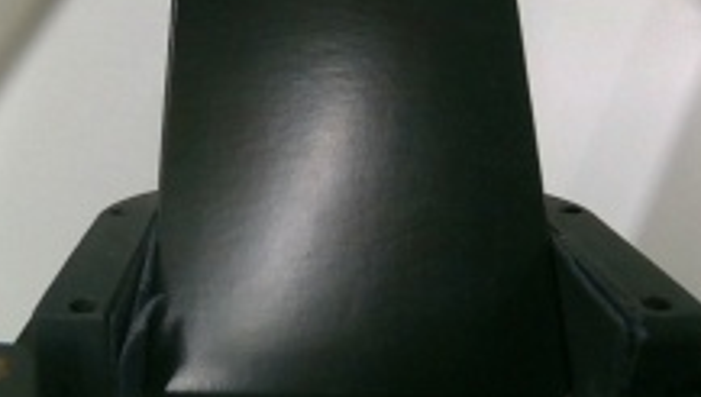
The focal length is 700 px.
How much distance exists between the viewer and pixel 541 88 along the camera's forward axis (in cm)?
20.3

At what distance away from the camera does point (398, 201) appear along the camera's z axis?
8.9cm

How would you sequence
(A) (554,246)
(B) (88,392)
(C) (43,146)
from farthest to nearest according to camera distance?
(C) (43,146) → (A) (554,246) → (B) (88,392)

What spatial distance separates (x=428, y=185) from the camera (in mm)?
90

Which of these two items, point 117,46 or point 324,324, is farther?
point 117,46

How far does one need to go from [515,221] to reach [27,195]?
5.78 inches

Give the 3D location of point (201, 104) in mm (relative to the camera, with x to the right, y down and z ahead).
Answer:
(-20, -12, 92)

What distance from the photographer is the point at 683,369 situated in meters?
0.073

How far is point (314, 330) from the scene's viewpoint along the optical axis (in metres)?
0.082

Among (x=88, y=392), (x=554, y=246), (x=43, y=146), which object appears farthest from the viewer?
(x=43, y=146)

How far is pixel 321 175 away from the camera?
9.0cm

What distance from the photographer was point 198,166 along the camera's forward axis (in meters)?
0.089

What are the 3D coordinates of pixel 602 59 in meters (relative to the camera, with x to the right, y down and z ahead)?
(0.070, -0.039, 0.206)

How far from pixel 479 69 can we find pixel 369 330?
1.53 inches

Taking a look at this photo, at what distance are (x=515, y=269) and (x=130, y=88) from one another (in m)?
0.143

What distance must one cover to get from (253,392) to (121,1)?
0.518 feet

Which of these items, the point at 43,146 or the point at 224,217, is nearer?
the point at 224,217

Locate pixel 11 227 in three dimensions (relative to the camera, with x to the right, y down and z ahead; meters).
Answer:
(-0.094, 0.008, 0.184)

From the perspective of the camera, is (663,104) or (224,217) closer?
(224,217)

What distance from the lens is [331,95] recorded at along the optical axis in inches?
3.69

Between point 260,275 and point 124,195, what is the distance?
0.117 m

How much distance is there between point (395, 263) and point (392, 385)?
0.015 m

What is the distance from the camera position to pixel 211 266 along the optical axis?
8.4 centimetres
